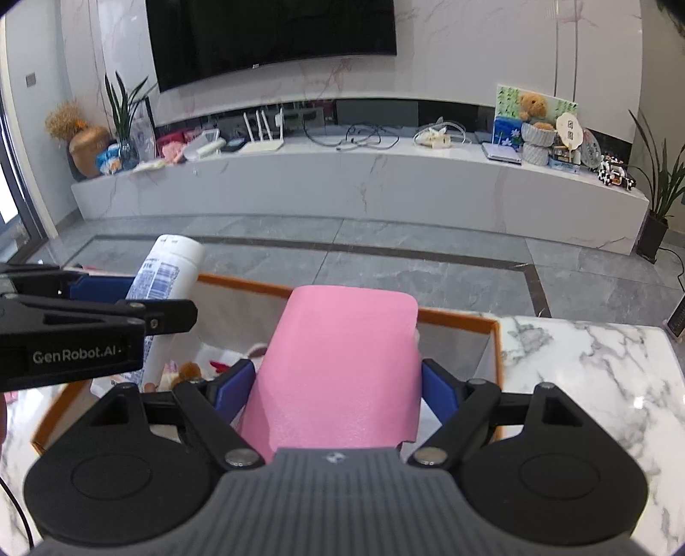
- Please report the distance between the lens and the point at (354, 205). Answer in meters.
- 1.307m
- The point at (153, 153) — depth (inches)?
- 59.3in
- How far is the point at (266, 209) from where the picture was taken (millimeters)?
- 1421mm
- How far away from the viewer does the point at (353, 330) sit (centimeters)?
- 13.2cm
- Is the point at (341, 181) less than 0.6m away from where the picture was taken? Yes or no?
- no
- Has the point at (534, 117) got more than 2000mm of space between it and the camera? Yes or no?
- no
